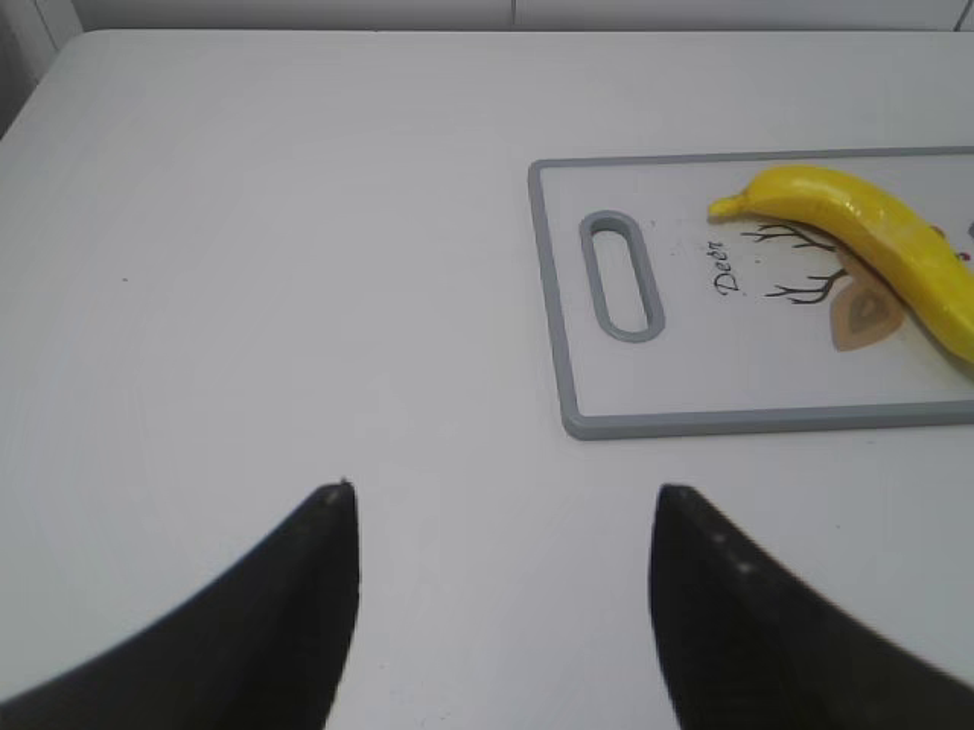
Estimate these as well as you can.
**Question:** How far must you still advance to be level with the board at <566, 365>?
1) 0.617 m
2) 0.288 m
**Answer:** 2)

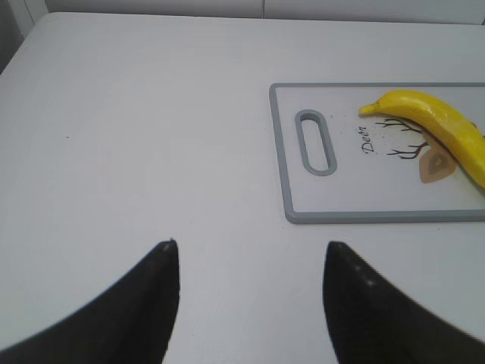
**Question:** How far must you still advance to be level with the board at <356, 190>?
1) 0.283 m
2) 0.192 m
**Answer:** 1)

